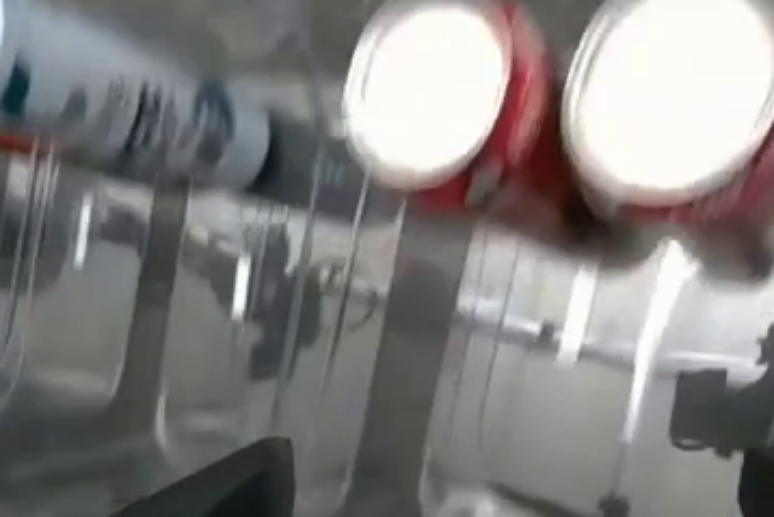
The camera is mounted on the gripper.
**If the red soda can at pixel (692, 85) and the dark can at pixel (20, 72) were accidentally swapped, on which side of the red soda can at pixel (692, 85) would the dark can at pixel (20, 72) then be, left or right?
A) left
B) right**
B)

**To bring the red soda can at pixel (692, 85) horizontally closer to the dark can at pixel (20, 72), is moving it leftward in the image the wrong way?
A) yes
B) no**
B)

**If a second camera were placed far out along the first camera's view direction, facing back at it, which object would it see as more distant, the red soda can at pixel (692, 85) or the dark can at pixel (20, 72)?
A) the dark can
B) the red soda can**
B)

